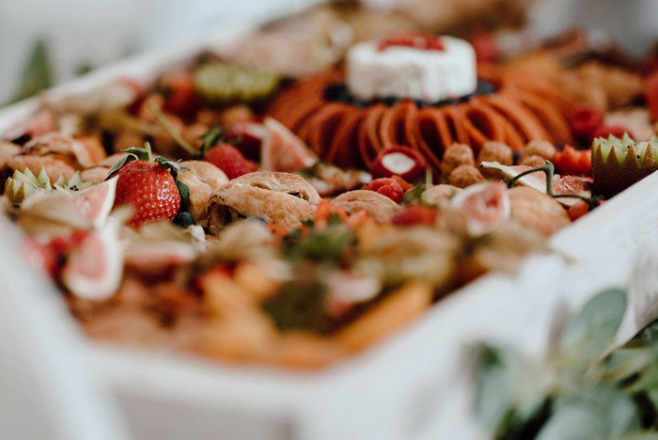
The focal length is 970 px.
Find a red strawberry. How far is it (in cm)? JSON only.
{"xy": [147, 186], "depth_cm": 48.2}
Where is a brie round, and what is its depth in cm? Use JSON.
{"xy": [412, 71], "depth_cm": 64.5}
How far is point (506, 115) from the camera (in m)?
0.643
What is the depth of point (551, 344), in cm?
42.2
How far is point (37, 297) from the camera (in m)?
0.377
